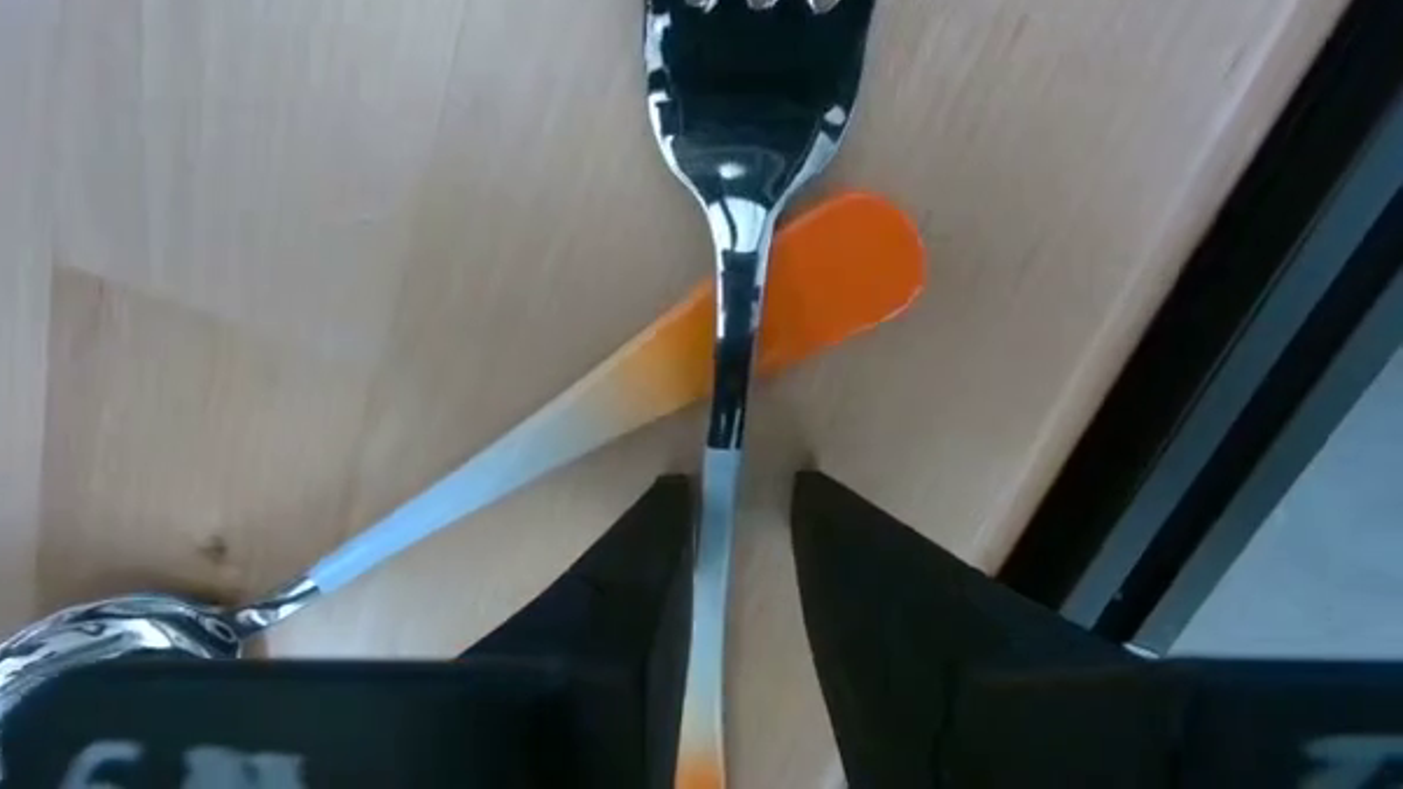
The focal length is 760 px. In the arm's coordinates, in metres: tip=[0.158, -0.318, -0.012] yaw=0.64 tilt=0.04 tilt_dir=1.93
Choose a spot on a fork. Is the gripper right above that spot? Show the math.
Fork: at (724, 253)
Where the gripper would land: (731, 503)
Error right in the picture ≈ -0.002 m
Error up in the picture ≈ 0.038 m
Picture right, in the arm's axes = (cos(yaw), sin(yaw)) = (cos(0.64), sin(0.64)) = (0.802, 0.597)
Picture up, in the arm's axes = (-sin(yaw), cos(yaw)) = (-0.597, 0.802)
Move = error right · picture right + error up · picture up = -0.002 · (0.802, 0.597) + 0.038 · (-0.597, 0.802) = (-0.024, 0.029) m
Target = tip + move = (0.158, -0.318) + (-0.024, 0.029) = (0.134, -0.289) m
Distance to move = √((-0.024)² + 0.029²) = 0.038 m
Lined up (within 0.02 m)? 0.038 ≥ 0.02, so no
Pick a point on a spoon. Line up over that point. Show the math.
Spoon: at (470, 475)
Where the gripper would land: (731, 503)
Error right in the picture ≈ -0.039 m
Error up in the picture ≈ 0.003 m
Picture right, in the arm's axes = (cos(yaw), sin(yaw)) = (cos(0.64), sin(0.64)) = (0.802, 0.597)
Picture up, in the arm's axes = (-sin(yaw), cos(yaw)) = (-0.597, 0.802)
Move = error right · picture right + error up · picture up = -0.039 · (0.802, 0.597) + 0.003 · (-0.597, 0.802) = (-0.033, -0.021) m
Target = tip + move = (0.158, -0.318) + (-0.033, -0.021) = (0.125, -0.339) m
Distance to move = √((-0.033)² + (-0.021)²) = 0.039 m
Lined up to begin with (within 0.02 m)? 0.039 ≥ 0.02, so no
